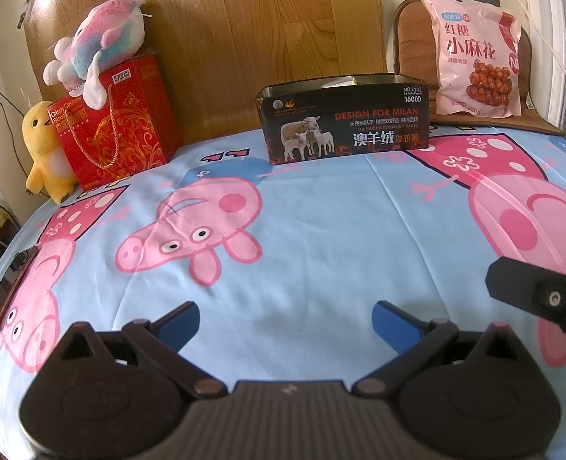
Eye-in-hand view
<question>Depth comparison between pixel (366, 118) and pixel (374, 225): which is farther?</question>
<answer>Pixel (366, 118)</answer>
<question>Is pixel (353, 77) or is pixel (149, 239) the farther one from the camera?</question>
<answer>Pixel (353, 77)</answer>
<question>From the camera's viewpoint, is pixel (457, 194) closer in than pixel (242, 101)?</question>
<answer>Yes</answer>
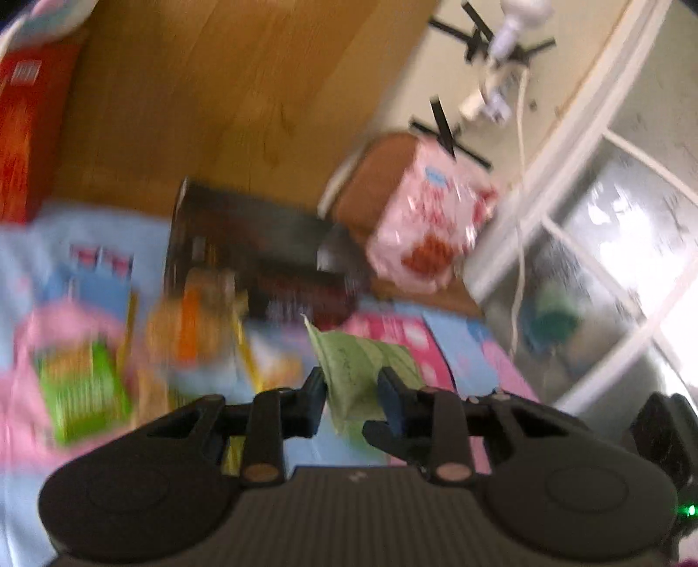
<question>Depth comparison between pixel (344, 439) and pixel (415, 86): which is farther?</question>
<answer>Pixel (415, 86)</answer>
<question>Is pixel (621, 372) or is pixel (329, 343) the farther one from the camera?</question>
<answer>Pixel (621, 372)</answer>
<question>From the camera's viewpoint, is pixel (409, 335) closer in than pixel (100, 236)?</question>
<answer>No</answer>
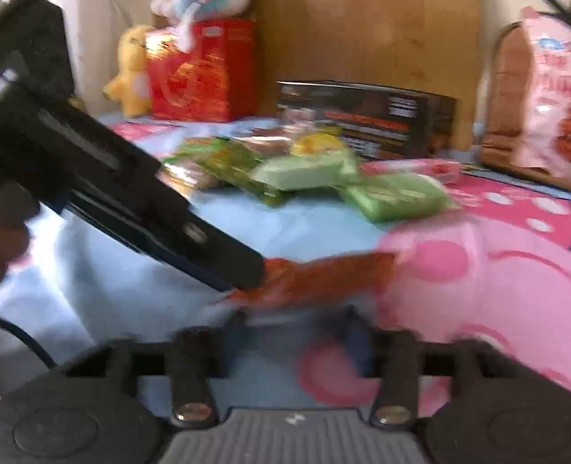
<question>Depth comparison between pixel (261, 93) and pixel (343, 108): which is farther?</question>
<answer>Pixel (261, 93)</answer>
<question>Is pixel (321, 94) or is pixel (491, 127) the farther one from the camera?</question>
<answer>Pixel (491, 127)</answer>
<question>From the camera's viewpoint, is pixel (454, 317) closer in than pixel (553, 188)?</question>
<answer>Yes</answer>
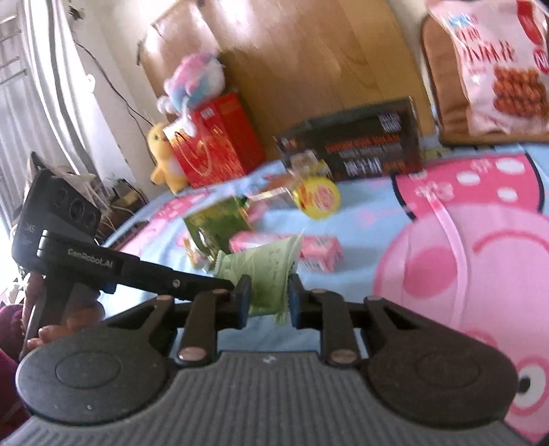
<question>Depth comparison between pixel (361, 154) and pixel (479, 292): which is farther?</question>
<answer>Pixel (361, 154)</answer>
<question>Is pixel (259, 209) or is pixel (412, 192) the farther one from the camera?</question>
<answer>Pixel (259, 209)</answer>
<question>From the camera's viewpoint, is pixel (336, 46) closer in than pixel (314, 242)?</question>
<answer>No</answer>
